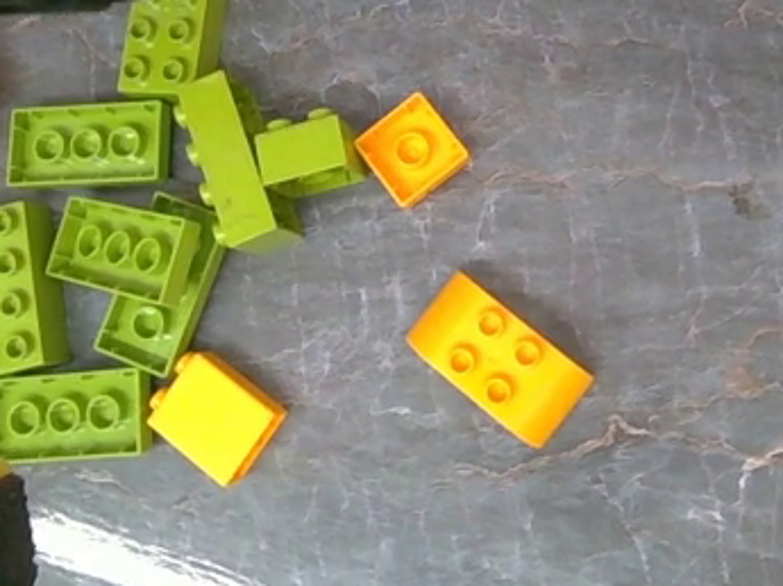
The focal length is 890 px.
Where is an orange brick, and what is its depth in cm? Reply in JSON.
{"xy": [500, 357], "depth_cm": 30.7}
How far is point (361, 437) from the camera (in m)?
0.326
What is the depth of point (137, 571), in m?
0.328
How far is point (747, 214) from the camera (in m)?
0.323
